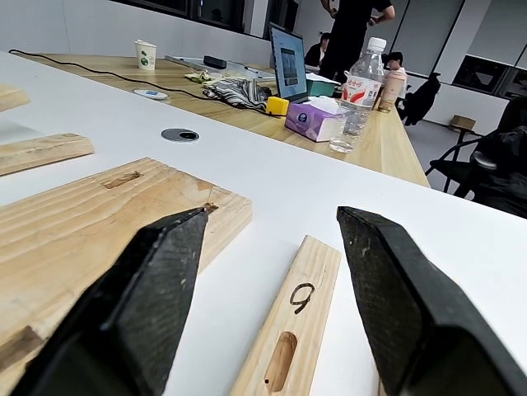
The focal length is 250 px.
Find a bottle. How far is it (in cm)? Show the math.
Position in the image: (363, 84)
Opposite edges: (343, 91), (375, 98)
Size in the image = √((375 - 343)² + (98 - 91)²) = 33 px
Actual size ≈ 6.8 cm
Distance = focal length × actual size / size in the image = 250 × 6.8 / 33 = 51.5 cm
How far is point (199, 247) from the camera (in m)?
0.094
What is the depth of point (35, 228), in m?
0.165
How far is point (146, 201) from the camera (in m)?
0.207
